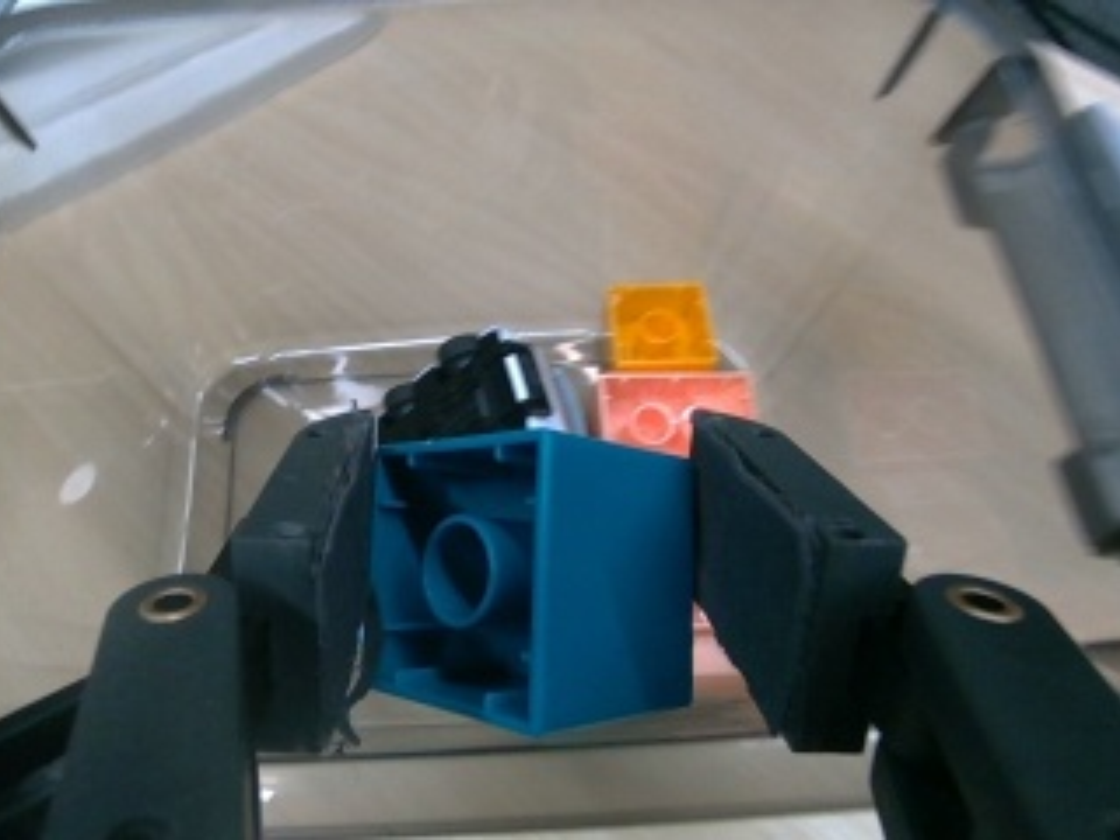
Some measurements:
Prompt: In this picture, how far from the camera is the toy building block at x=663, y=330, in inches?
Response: 9.7 inches.

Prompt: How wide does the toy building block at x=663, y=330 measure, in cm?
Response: 3.2 centimetres.

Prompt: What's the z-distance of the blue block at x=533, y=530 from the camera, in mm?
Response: 90 millimetres.

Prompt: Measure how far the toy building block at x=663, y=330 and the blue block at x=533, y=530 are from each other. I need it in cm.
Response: 17.1 centimetres.

